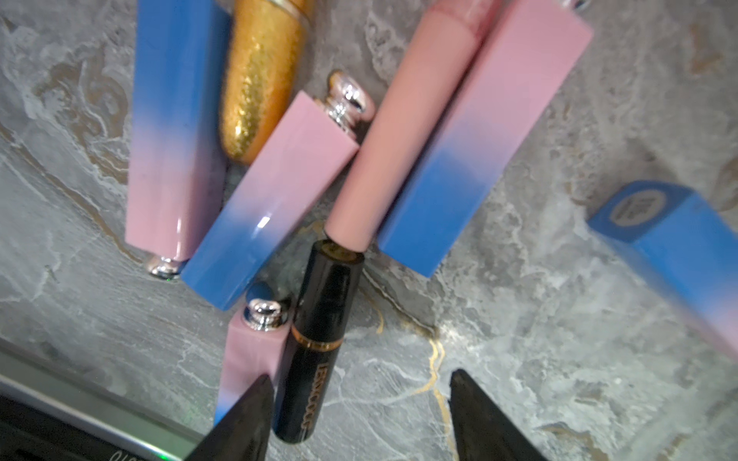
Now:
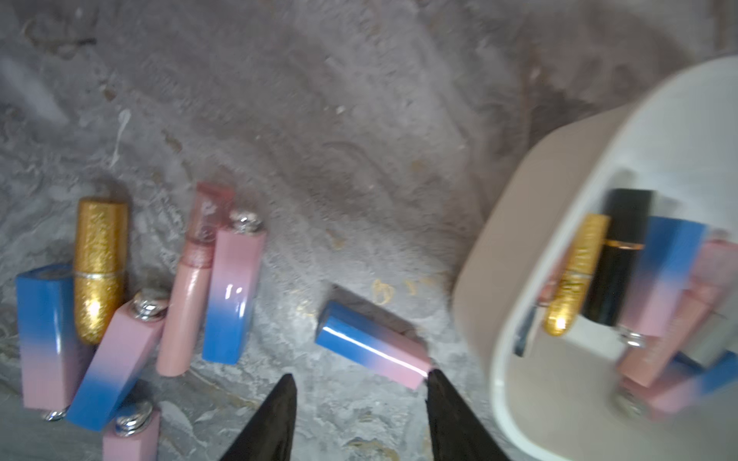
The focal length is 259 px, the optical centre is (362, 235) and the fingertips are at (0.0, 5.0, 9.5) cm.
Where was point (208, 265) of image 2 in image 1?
[479, 30]
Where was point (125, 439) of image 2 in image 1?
[259, 334]
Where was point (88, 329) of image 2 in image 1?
[242, 124]
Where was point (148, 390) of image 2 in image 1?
[286, 274]
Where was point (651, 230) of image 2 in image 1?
out of view
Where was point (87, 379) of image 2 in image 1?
[224, 219]
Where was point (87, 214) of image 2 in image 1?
out of view
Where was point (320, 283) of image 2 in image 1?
[626, 145]
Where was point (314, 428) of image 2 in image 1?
[505, 392]
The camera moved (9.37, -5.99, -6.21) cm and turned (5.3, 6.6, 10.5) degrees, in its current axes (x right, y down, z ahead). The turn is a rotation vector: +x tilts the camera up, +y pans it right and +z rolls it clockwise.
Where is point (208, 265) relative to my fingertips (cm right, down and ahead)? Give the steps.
In image 1: (479, 30)
Lens distortion: small
Corrected for the turn = (479, 30) rotated by (-5.3, -6.6, -10.5) degrees = (406, 59)
Disparity in y = 59 - 265 = -206 px
Pixels from centre = 59 - 235 = -176 px
Depth = (focal length × move down - pixels from centre × move ahead) / disparity = (259 × (-5.99) - (-176) × (-6.21)) / (-206) = (-1551.41 - 1092.96) / (-206) = -2644.37 / (-206) = 12.8 cm
Right of the camera = (x - centre x) × depth / focal length = (208 - 362) × 12.8 / 259 = -7.6 cm
Down from the camera = (y - centre y) × depth / focal length = (265 - 235) × 12.8 / 259 = 1.5 cm
Offset = (right, down, depth) - fingertips = (-7.6, 1.5, 12.8) - (0.0, 5.0, 9.5) = (-7.6, -3.5, 3.3) cm
Between the fingers? no
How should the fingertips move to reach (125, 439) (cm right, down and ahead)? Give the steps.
In image 1: (259, 334)
Lens distortion: small
Corrected for the turn = (259, 334) rotated by (-5.3, -6.6, -10.5) degrees = (242, 391)
Disparity in x = 242 - 125 = 117 px
Pixels from centre = 242 - 362 = -120 px
Depth = (focal length × move right - pixels from centre × move ahead) / disparity = (259 × 9.37 - (-120) × (-6.21)) / 117 = (2426.83 - 745.2) / 117 = 1681.63 / 117 = 14.4 cm
Right of the camera ≈ -13.3 cm
Down from the camera ≈ 10.7 cm
Offset = (right, down, depth) - fingertips = (-13.3, 10.7, 14.4) - (0.0, 5.0, 9.5) = (-13.3, 5.7, 4.9) cm
Between the fingers? no
